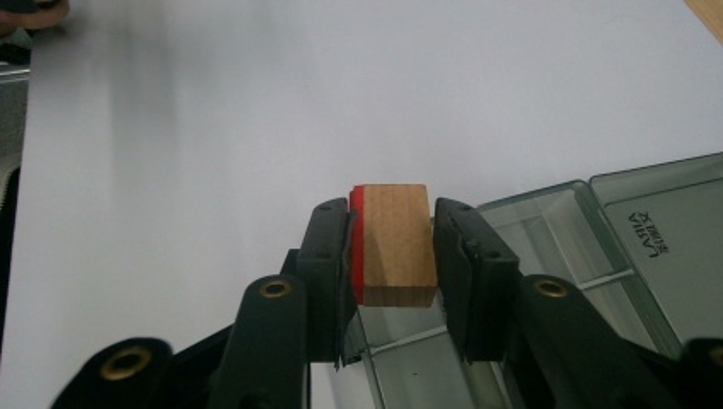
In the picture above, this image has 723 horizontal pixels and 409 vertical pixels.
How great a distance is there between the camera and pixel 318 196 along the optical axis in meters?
0.224

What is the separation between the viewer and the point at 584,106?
0.259 meters

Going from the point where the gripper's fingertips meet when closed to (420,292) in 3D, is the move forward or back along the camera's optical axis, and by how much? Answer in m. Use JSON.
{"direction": "back", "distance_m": 0.027}

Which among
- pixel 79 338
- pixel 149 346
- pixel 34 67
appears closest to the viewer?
pixel 149 346

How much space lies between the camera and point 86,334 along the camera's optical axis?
18.8cm

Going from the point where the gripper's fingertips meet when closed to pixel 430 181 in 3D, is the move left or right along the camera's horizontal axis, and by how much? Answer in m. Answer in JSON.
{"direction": "right", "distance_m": 0.034}

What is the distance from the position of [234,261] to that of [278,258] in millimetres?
24

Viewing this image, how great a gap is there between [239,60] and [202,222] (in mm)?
122

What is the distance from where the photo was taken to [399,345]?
19.0 centimetres

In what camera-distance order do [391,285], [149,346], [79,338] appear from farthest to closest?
[79,338] > [391,285] > [149,346]

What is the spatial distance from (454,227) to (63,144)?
25.9 cm

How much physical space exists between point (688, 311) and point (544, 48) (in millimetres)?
197

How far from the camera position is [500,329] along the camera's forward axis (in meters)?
0.071

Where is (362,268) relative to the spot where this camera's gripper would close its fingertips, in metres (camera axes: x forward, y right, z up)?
(-0.026, -0.008, -0.008)

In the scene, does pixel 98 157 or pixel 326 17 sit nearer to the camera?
pixel 98 157

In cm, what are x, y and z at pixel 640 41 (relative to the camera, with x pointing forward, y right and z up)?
(28.5, 21.7, 12.6)

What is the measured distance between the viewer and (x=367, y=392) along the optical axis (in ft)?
0.598

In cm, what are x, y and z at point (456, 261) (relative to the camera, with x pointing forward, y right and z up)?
(7.6, 1.9, -1.2)

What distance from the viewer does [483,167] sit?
0.775ft

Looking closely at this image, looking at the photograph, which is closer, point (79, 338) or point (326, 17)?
point (79, 338)

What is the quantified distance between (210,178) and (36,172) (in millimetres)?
104

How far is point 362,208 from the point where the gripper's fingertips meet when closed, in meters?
0.021

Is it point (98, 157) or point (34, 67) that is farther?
point (34, 67)

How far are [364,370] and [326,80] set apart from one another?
186 mm

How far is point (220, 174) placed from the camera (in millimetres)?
226

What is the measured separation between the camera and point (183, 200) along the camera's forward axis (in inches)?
8.63

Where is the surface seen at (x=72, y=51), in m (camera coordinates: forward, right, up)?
(0.259, -0.203, 0.107)
